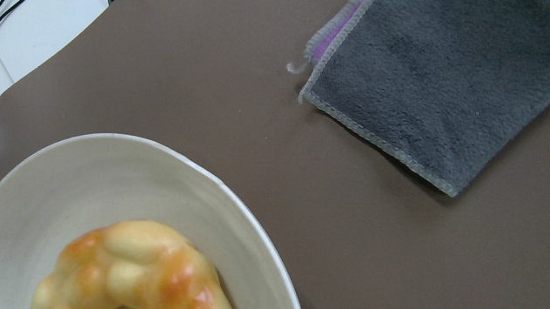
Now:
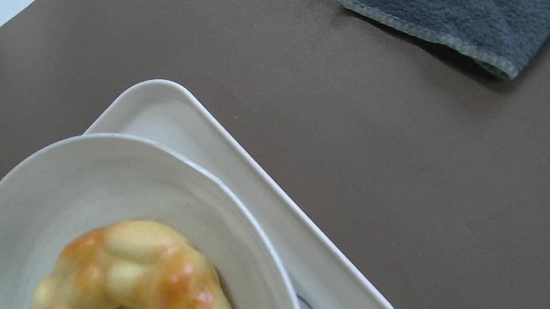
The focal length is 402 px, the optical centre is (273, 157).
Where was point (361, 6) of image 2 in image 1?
[332, 109]
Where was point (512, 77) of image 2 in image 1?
[451, 196]
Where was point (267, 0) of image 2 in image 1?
[251, 90]
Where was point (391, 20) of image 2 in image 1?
[356, 127]
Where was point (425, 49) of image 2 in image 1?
[382, 157]
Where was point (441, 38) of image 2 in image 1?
[395, 153]
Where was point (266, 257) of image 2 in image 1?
moved
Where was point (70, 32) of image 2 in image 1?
[76, 94]
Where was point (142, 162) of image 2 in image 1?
moved
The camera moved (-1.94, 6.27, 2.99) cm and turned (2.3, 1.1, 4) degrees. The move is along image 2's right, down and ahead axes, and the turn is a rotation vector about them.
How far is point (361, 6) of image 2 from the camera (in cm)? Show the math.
Match in image 1: (332, 109)
Lens distortion: small
Corrected for the turn = (332, 109) rotated by (-2.3, -1.1, -4) degrees = (321, 122)
Parallax in y = 122 − 6 = 116 px
Pixels from centre = 122 − 157 = -35 px
Depth = (focal length × move down − pixels from centre × move ahead) / parallax = (402 × 6.27 − (-35) × 2.99) / 116 = (2520.54 − (-104.65)) / 116 = 2625.19 / 116 = 22.6 cm
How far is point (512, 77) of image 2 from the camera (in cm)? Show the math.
Match in image 1: (451, 196)
Lens distortion: small
Corrected for the turn = (451, 196) rotated by (-2.3, -1.1, -4) degrees = (445, 200)
Parallax in y = 200 − 77 = 123 px
Pixels from centre = 200 − 157 = 43 px
Depth = (focal length × move down − pixels from centre × move ahead) / parallax = (402 × 6.27 − 43 × 2.99) / 123 = (2520.54 − 128.57) / 123 = 2391.97 / 123 = 19.4 cm
